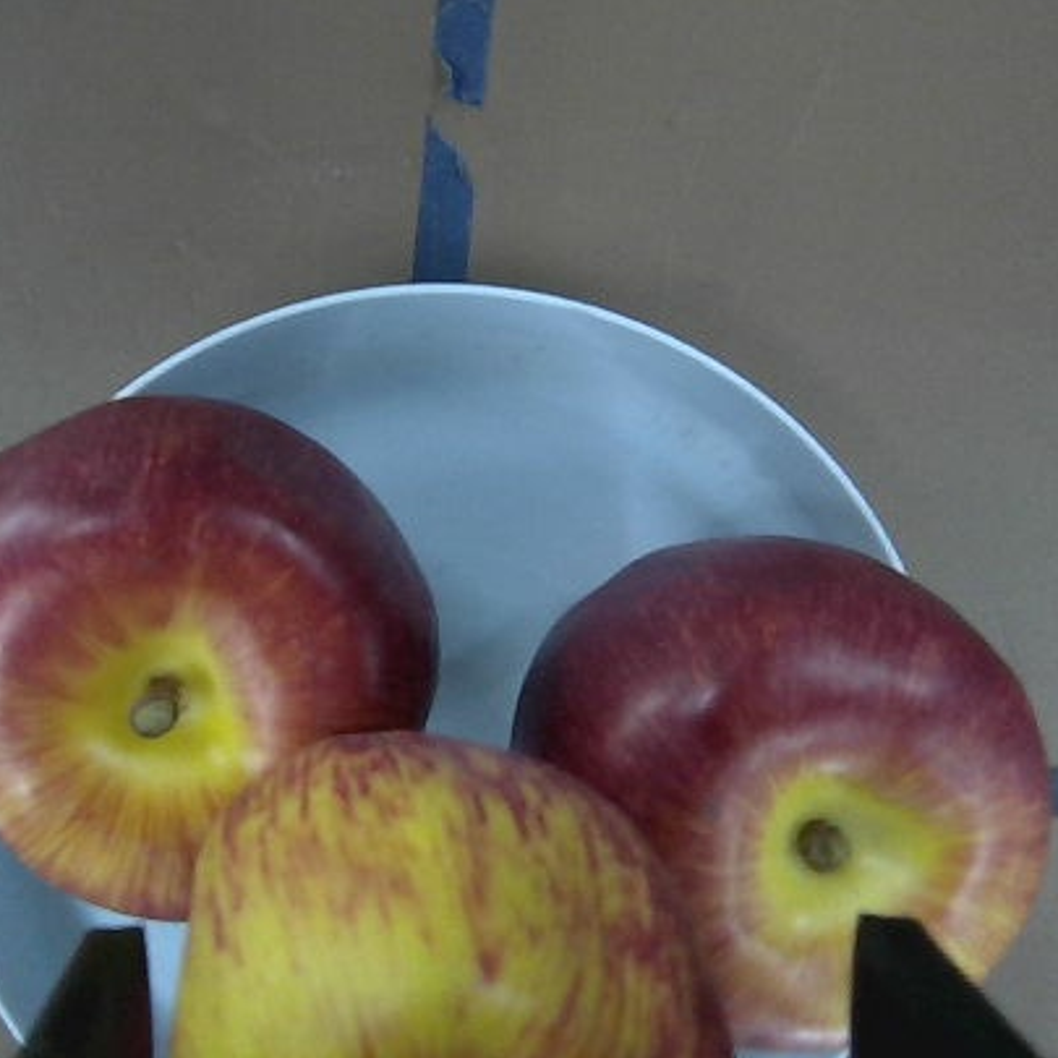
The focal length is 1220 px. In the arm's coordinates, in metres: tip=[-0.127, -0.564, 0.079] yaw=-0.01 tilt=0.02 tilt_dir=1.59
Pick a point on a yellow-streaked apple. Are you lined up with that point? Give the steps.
Yellow-streaked apple: at (453, 960)
Going straight down, the gripper lands at: (466, 774)
Error right in the picture ~ -0.006 m
Error up in the picture ~ 0.021 m (measured in the arm's xy plane; from this camera angle, the point appears below the landing spot)
Picture right, in the arm's axes = (cos(yaw), sin(yaw)) = (cos(-0.01), sin(-0.01)) = (1.000, -0.010)
Picture up, in the arm's axes = (-sin(yaw), cos(yaw)) = (0.010, 1.000)
Move = error right * picture right + error up * picture up = -0.006 * (1.000, -0.010) + 0.021 * (0.010, 1.000) = (-0.006, 0.021) m
New position = tip + move = (-0.127, -0.564) + (-0.006, 0.021) = (-0.133, -0.543) m
Distance to move = sqrt((-0.006)**2 + 0.021**2) = 0.022 m
Lined up (within 0.02 m)? 0.022 >= 0.02, so no
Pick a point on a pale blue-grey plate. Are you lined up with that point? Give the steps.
Pale blue-grey plate: at (560, 416)
Going straight down, the gripper lands at: (466, 774)
Error right in the picture ~ 0.017 m
Error up in the picture ~ 0.070 m
Picture right, in the arm's axes = (cos(yaw), sin(yaw)) = (cos(-0.01), sin(-0.01)) = (1.000, -0.010)
Picture up, in the arm's axes = (-sin(yaw), cos(yaw)) = (0.010, 1.000)
Move = error right * picture right + error up * picture up = 0.017 * (1.000, -0.010) + 0.070 * (0.010, 1.000) = (0.018, 0.070) m
New position = tip + move = (-0.127, -0.564) + (0.018, 0.070) = (-0.109, -0.494) m
Distance to move = sqrt(0.018**2 + 0.070**2) = 0.072 m
Lined up (within 0.02 m)? 0.072 >= 0.02, so no
